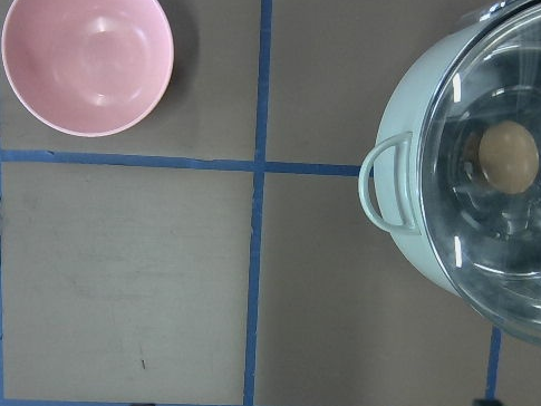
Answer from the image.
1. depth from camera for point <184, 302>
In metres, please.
I'd say 0.486m.
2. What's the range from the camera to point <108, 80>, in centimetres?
Close to 46.0cm.
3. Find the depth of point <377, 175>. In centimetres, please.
It's 41.3cm away.
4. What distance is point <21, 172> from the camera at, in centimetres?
Roughly 47.2cm.
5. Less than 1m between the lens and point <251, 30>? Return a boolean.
true
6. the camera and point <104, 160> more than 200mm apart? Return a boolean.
true
